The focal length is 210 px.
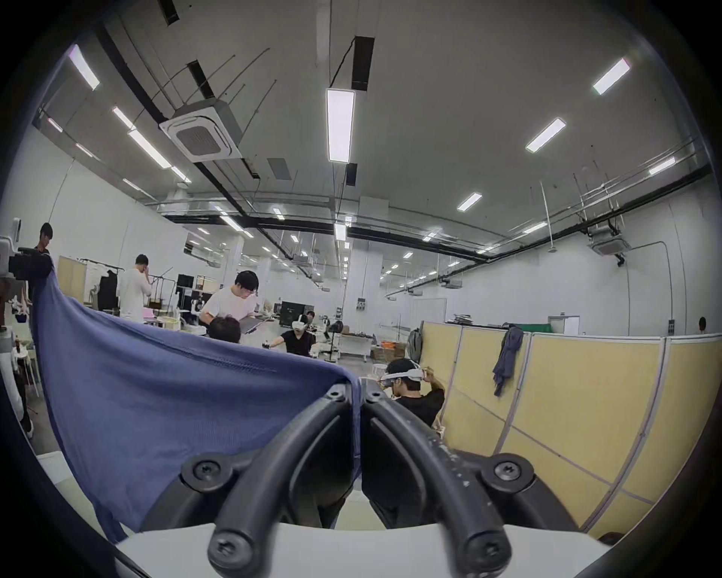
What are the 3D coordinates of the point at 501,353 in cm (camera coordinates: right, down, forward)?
(106.4, 48.4, 134.6)

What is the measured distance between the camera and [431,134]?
3.711 meters

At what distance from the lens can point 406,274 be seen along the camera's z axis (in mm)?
7946

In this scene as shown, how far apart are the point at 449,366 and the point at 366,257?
16.209ft

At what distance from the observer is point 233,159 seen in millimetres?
4940

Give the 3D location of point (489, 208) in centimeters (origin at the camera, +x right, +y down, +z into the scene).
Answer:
(431.0, -271.8, 600.6)

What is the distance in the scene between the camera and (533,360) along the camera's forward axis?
3.540 feet

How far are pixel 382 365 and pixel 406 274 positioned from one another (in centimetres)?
471.3

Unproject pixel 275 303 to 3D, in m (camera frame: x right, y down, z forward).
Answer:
(-3.188, 0.510, 7.462)

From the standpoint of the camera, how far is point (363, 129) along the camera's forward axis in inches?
154.02

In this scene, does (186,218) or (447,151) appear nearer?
(447,151)

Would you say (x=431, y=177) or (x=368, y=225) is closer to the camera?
(x=431, y=177)

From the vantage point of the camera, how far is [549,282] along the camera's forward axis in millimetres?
5296

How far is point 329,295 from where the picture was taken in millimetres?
7656

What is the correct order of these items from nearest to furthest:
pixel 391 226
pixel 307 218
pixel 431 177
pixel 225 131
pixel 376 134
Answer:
pixel 225 131 < pixel 376 134 < pixel 431 177 < pixel 307 218 < pixel 391 226

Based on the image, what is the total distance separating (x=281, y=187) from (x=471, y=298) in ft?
29.138

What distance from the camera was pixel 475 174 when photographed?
4650mm

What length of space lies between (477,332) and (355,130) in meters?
4.723

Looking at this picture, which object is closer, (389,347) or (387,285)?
(389,347)

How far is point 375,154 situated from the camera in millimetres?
4714

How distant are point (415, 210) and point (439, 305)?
5.196 meters

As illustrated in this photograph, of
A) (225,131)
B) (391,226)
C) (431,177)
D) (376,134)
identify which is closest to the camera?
(225,131)

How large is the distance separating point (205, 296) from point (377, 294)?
5326 mm
